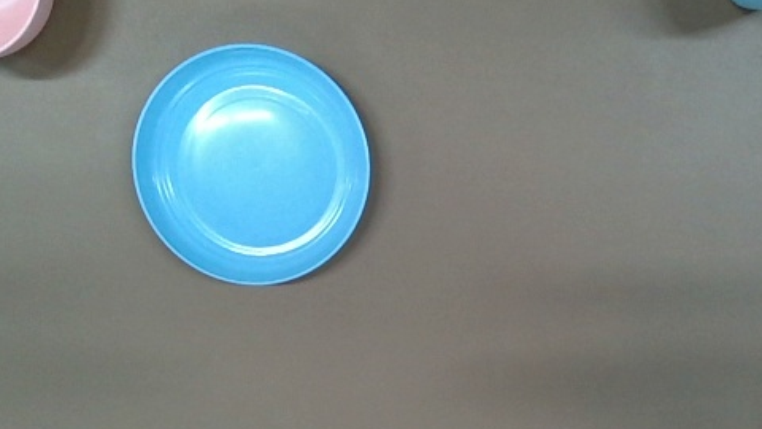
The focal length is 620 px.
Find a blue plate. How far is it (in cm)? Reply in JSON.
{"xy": [251, 153], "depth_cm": 53.1}
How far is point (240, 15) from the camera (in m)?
0.51
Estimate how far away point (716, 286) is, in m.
0.55
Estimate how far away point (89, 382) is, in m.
0.57
